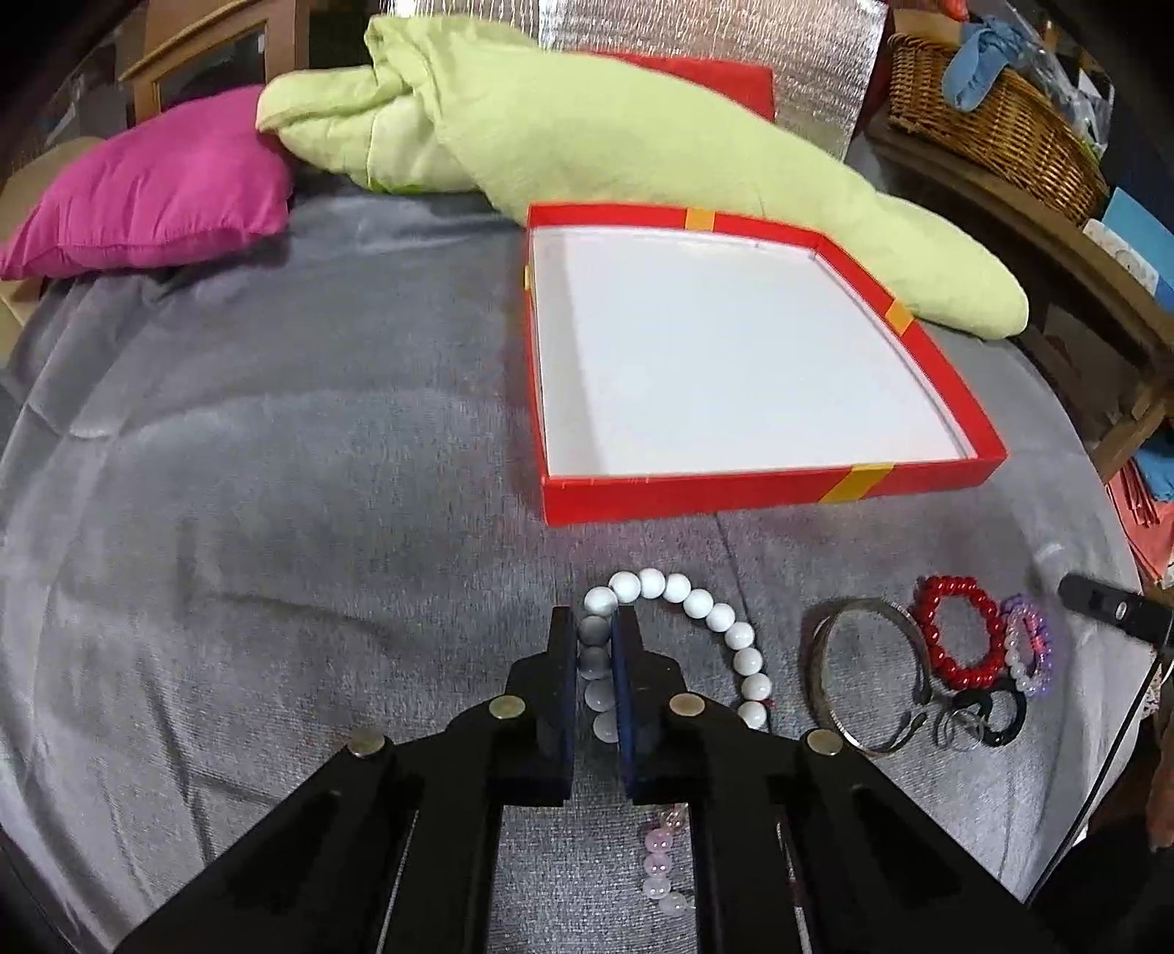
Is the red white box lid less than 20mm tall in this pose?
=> No
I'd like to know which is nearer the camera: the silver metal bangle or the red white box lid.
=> The silver metal bangle
